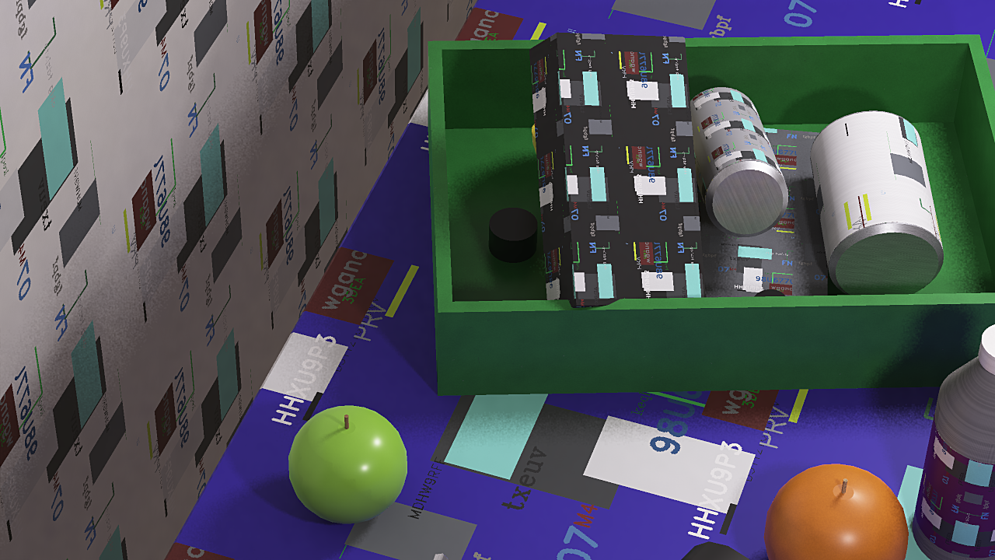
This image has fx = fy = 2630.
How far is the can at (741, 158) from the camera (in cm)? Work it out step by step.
True span ≈ 5.0 cm
Endpoints: (696, 174), (771, 149)
Apparent span = √((771 − 696)² + (174 − 149)²) = 79 px
Depth = focal length × true span / apparent span = 2630 × 5.0 / 79 = 166.5 cm
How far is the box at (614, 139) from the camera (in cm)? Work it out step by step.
True span ≈ 16.7 cm
Endpoints: (607, 34), (626, 298)
Apparent span = √((626 − 607)² + (298 − 34)²) = 265 px
Depth = focal length × true span / apparent span = 2630 × 16.7 / 265 = 165.7 cm
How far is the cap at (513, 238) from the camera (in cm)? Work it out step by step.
True span ≈ 3.7 cm
Endpoints: (513, 208), (513, 262)
Apparent span = 262 − 208 = 54 px
Depth = focal length × true span / apparent span = 2630 × 3.7 / 54 = 180.2 cm
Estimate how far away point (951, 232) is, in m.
1.775
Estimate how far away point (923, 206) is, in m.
1.683
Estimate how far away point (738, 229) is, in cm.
166.9
